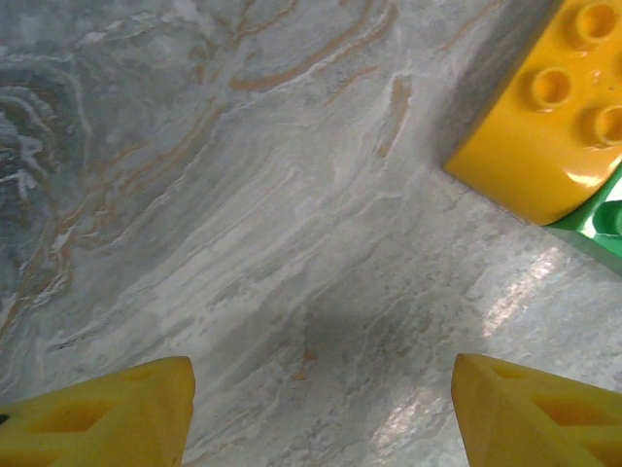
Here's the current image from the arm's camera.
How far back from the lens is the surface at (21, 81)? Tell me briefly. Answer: 4.9 in from the camera.
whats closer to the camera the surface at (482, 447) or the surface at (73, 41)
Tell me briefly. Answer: The surface at (482, 447) is in front.
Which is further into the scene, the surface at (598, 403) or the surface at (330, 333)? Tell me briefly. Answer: The surface at (330, 333) is further away.
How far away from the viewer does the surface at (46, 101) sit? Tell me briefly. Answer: Somewhere near 4.9 in.
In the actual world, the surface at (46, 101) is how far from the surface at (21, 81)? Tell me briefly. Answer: They're about 0.4 in apart.
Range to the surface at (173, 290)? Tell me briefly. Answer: 4.9 in, roughly.
